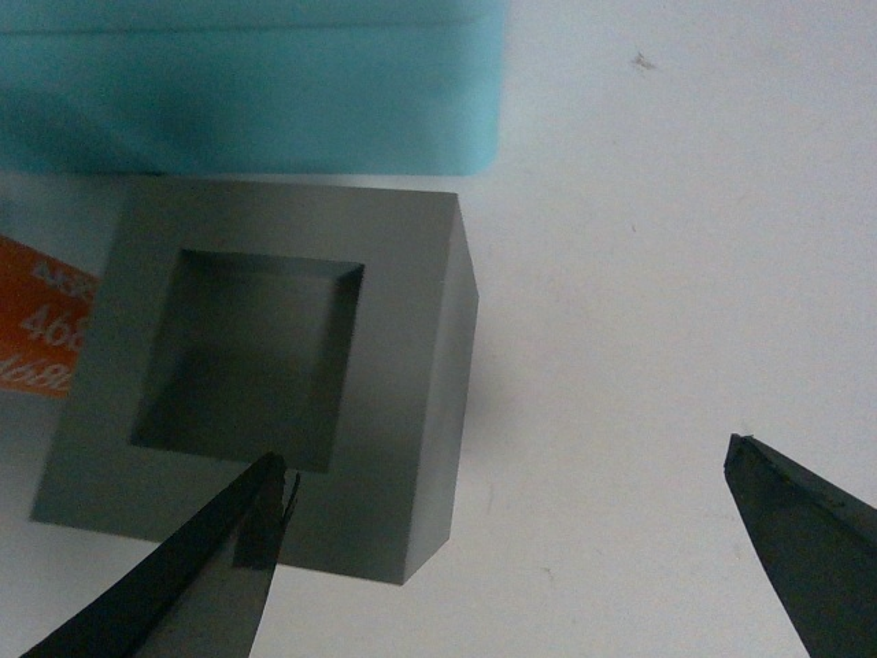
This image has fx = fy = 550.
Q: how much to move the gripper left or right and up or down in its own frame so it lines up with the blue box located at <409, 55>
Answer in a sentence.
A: The in-plane displacement from the gripper axis to the blue box located at <409, 55> amounts to 0.6in left and 2.4in up.
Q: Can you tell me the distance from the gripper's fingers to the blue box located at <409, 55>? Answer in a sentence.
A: Measured at the fingertips, my distance to the blue box located at <409, 55> is 4.3in.
